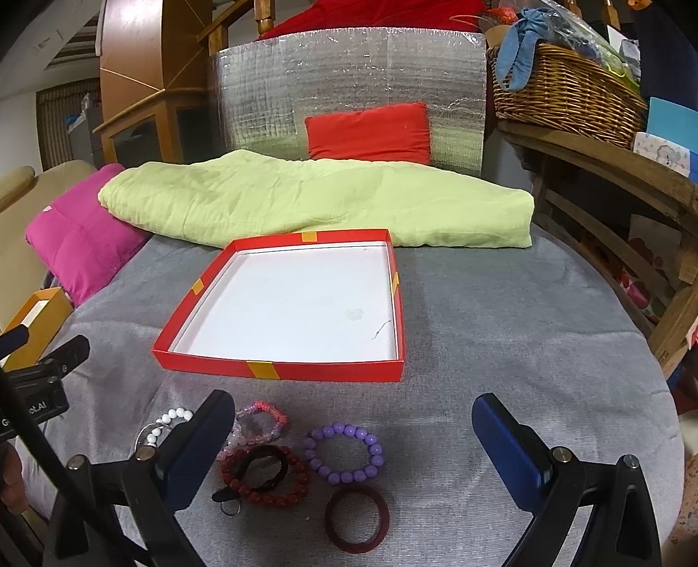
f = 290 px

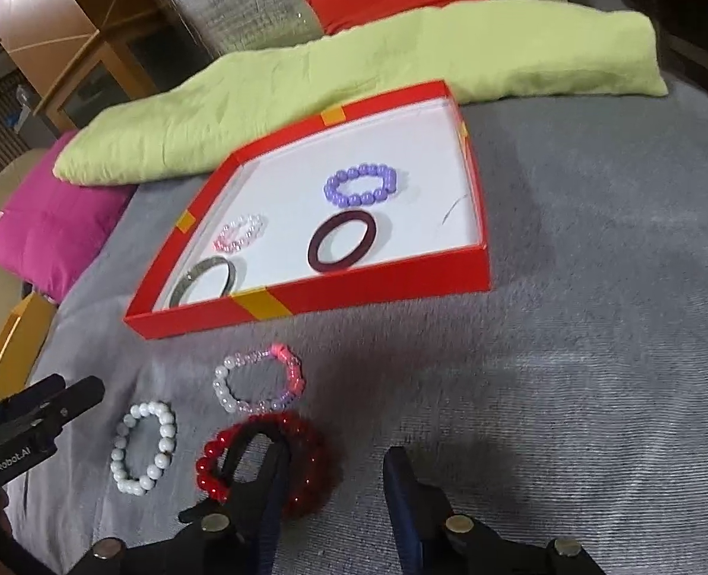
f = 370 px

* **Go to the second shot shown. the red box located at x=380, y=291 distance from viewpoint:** 183 mm.
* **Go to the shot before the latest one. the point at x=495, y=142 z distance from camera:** 858 mm.
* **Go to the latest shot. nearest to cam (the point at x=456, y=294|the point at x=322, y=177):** The point at x=456, y=294.
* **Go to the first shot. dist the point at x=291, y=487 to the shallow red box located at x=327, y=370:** 104 mm.
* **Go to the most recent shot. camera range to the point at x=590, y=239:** 174 mm.
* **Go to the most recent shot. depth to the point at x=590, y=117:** 264 mm.
